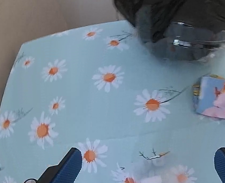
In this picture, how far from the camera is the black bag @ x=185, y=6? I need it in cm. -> 17.4
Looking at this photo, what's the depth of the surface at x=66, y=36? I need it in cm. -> 41.7
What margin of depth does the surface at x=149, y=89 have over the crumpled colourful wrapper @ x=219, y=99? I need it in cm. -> 5.5
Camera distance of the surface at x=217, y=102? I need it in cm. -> 23.4
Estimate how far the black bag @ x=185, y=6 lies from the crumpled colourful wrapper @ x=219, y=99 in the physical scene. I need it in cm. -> 16.2
